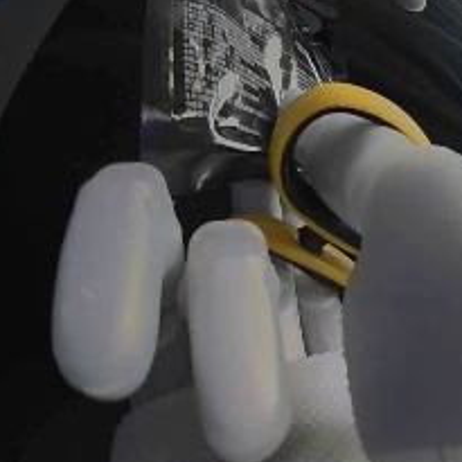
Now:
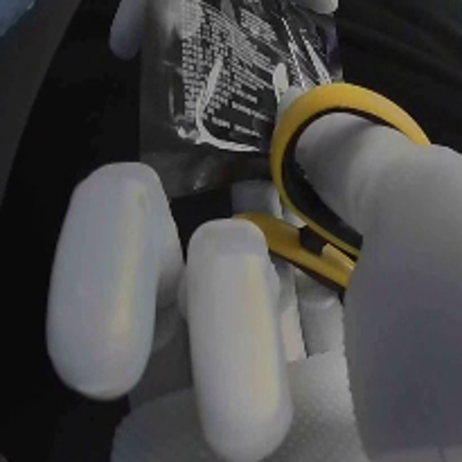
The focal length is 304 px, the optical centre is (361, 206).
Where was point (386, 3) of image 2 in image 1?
[377, 34]
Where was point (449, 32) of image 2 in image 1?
[436, 69]
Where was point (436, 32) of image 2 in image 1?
[423, 68]
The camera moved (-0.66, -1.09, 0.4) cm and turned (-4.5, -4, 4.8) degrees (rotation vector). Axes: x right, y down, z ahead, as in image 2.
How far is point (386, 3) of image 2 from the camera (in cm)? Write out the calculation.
Match in image 1: (377, 34)
Lens distortion: too large to triangulate
Depth ≈ 111.8 cm
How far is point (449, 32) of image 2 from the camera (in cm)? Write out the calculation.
Match in image 1: (436, 69)
Lens distortion: too large to triangulate
Depth ≈ 125.3 cm
